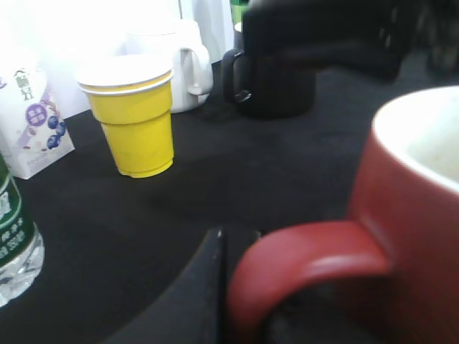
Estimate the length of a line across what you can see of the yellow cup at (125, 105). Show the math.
Physical size: about 10.3 cm
Opposite edges: (124, 55), (127, 175)
Apparent size = sqrt((127 - 124)^2 + (175 - 55)^2) = 120 px
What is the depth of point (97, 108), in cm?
25.6
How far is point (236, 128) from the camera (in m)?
0.355
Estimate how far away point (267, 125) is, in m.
0.356
